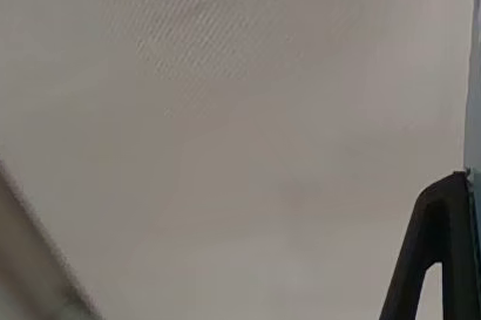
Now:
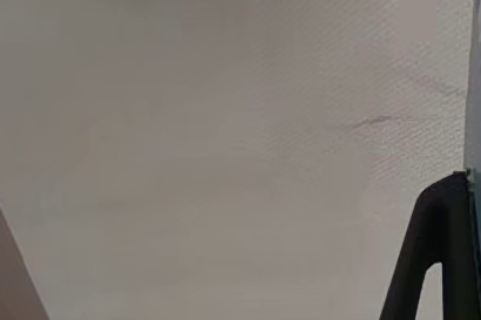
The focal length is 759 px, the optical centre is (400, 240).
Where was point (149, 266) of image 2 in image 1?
[98, 183]
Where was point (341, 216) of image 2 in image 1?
[215, 125]
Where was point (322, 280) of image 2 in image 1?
[225, 197]
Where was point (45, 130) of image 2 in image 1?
out of view
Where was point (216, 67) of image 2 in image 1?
out of view
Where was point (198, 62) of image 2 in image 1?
out of view
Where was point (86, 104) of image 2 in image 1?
out of view
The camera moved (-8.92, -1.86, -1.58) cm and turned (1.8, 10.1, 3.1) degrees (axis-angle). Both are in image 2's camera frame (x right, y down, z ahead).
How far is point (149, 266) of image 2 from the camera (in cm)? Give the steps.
In image 1: (98, 183)
Lens distortion: small
Without the rotation = (98, 183) rotated by (-1.8, -10.1, -3.1) degrees = (-72, 225)
Parallax in x = -72 - 149 = -221 px
Pixels from centre = -72 - 400 = -472 px
Depth = (focal length × move right - pixels from centre × move ahead) / parallax = (759 × (-8.92) - (-472) × (-1.58)) / (-221) = (-6770.28 - 745.76) / (-221) = -7516.04 / (-221) = 34.0 cm
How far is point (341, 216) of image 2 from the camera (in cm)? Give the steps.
In image 1: (215, 125)
Lens distortion: small
Without the rotation = (215, 125) rotated by (-1.8, -10.1, -3.1) degrees = (61, 157)
Parallax in x = 61 - 341 = -280 px
Pixels from centre = 61 - 400 = -339 px
Depth = (focal length × move right - pixels from centre × move ahead) / parallax = (759 × (-8.92) - (-339) × (-1.58)) / (-280) = (-6770.28 - 535.62) / (-280) = -7305.9 / (-280) = 26.1 cm
